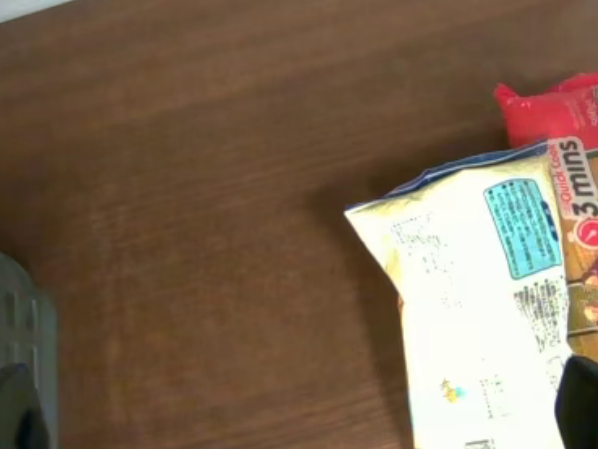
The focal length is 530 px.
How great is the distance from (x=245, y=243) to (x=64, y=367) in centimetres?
15.6

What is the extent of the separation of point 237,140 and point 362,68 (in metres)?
0.115

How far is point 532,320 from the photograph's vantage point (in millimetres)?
307

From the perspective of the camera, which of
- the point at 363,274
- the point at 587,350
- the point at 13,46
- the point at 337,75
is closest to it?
the point at 587,350

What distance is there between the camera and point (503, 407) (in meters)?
0.310

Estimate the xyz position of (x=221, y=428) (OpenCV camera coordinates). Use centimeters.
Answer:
(-5.1, 13.4, 35.0)

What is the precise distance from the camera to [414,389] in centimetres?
32.0

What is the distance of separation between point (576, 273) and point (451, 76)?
176mm

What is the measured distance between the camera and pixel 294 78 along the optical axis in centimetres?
42.5

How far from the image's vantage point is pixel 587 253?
315 millimetres

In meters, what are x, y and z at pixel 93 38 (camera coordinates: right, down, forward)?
(-0.187, -0.169, 0.470)

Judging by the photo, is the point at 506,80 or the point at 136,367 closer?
the point at 136,367

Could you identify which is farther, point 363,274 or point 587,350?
point 363,274

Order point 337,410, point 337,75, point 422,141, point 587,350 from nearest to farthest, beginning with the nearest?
point 587,350 → point 337,410 → point 422,141 → point 337,75

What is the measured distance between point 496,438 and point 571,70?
270 mm

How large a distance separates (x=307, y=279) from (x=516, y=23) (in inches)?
10.31

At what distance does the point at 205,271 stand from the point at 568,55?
0.319 meters

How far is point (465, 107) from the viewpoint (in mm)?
394

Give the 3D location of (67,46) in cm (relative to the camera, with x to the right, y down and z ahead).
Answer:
(-21.1, -16.2, 47.2)

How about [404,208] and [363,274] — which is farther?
[363,274]

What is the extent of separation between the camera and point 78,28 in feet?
1.564

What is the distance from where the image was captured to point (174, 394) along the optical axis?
0.362 meters

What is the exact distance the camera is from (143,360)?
372 mm
